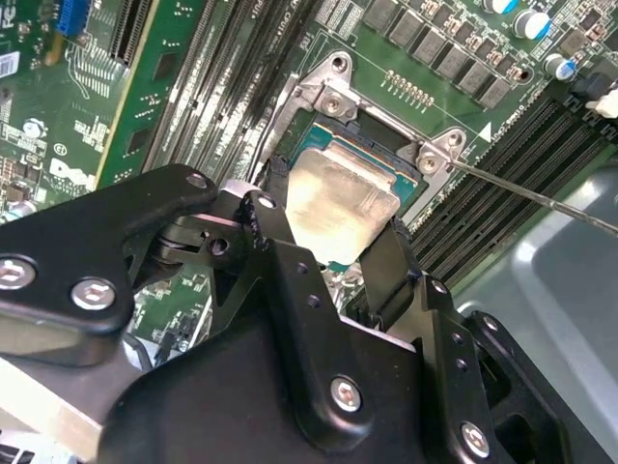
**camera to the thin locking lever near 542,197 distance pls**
11.4cm

